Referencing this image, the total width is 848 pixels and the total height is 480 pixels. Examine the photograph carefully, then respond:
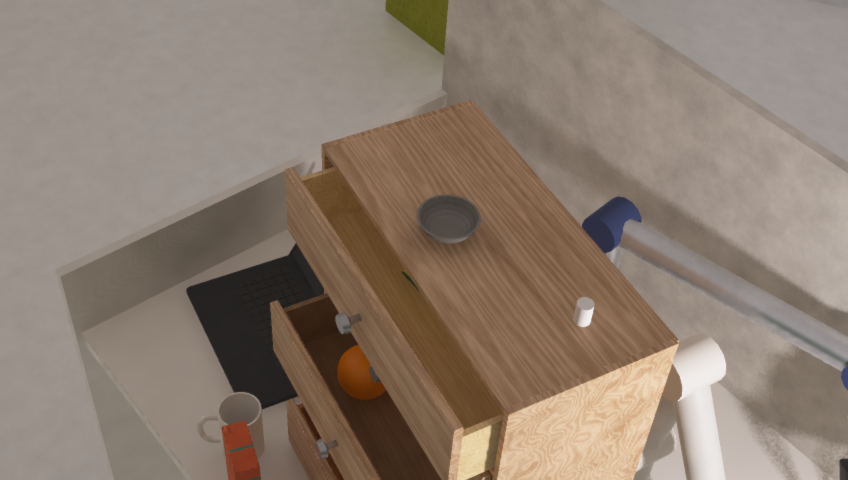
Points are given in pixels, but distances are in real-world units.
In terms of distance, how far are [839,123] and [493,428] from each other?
3.224m

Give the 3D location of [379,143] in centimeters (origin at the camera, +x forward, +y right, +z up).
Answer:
(151.9, -6.0, 13.0)

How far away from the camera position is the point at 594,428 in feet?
4.402

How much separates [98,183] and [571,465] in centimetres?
263.2

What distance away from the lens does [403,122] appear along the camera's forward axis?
1.551 metres

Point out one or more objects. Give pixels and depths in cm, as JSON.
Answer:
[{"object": "cylinder", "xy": [583, 311], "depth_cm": 129.1}]

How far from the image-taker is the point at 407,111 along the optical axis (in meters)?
2.321

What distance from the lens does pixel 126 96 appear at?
13.039 ft

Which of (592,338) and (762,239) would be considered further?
(762,239)

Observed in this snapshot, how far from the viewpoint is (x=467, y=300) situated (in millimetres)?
1329

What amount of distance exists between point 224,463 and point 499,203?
29.64 inches

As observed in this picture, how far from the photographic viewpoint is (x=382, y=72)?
4147mm

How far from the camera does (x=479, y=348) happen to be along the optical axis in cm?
127.9

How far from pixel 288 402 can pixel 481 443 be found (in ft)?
2.114

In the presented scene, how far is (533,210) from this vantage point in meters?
1.443

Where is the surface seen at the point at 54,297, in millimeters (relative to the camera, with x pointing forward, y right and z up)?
(3310, -1086, -169)

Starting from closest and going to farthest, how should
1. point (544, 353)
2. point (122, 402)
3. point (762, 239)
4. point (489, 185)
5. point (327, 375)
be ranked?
point (544, 353)
point (489, 185)
point (327, 375)
point (762, 239)
point (122, 402)
